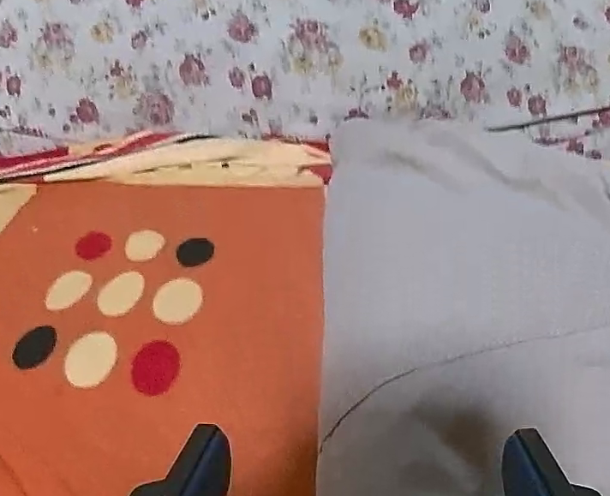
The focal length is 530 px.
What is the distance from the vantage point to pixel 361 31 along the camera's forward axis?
0.46 metres

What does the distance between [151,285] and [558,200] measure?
0.24m

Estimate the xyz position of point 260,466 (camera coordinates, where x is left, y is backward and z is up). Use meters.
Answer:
(0.021, -0.219, -0.096)

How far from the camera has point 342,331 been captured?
206mm

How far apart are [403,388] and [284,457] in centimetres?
8.5

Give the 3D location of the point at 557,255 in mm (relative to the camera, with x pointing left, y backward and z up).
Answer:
(-106, -206, -1)

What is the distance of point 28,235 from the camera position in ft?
1.23

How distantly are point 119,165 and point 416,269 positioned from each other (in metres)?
0.34

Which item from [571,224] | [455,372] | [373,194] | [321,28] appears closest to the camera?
[455,372]

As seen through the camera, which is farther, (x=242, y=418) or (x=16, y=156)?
(x=16, y=156)

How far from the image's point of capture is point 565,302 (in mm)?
187

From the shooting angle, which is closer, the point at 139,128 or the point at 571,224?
the point at 571,224

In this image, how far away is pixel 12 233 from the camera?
14.87 inches

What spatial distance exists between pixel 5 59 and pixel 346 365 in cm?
49.9

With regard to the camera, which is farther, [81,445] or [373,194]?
[373,194]

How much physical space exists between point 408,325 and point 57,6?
1.634ft

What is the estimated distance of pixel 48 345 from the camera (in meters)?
0.27

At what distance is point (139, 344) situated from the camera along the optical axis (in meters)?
0.28

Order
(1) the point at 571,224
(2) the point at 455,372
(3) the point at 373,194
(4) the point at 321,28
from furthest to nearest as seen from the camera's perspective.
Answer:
(4) the point at 321,28 > (3) the point at 373,194 > (1) the point at 571,224 > (2) the point at 455,372

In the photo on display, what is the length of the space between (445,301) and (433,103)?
0.33m

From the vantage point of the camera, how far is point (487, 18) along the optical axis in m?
0.47

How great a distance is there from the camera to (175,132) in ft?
1.59

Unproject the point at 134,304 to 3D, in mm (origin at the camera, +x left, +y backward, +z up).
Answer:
(102, -303, -32)
